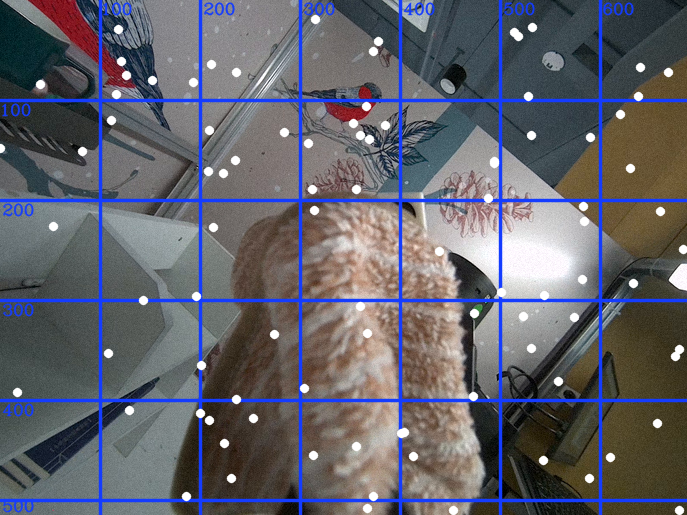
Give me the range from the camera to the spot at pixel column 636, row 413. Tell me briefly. About 72.6 centimeters from the camera.
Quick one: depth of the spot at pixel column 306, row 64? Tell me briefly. Depth: 78.5 centimeters.
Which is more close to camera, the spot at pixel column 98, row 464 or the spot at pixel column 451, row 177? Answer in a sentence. The closer one is the spot at pixel column 98, row 464.
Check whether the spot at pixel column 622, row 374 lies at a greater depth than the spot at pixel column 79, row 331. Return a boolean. true
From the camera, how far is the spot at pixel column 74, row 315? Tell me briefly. Roughly 29.6 centimeters from the viewpoint.
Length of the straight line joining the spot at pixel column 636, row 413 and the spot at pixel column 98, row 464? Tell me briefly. approx 115.4 centimeters
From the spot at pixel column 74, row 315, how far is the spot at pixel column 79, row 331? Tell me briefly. About 1.6 centimeters, straight-line.
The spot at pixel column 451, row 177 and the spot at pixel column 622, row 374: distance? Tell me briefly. Close to 63.8 centimeters.
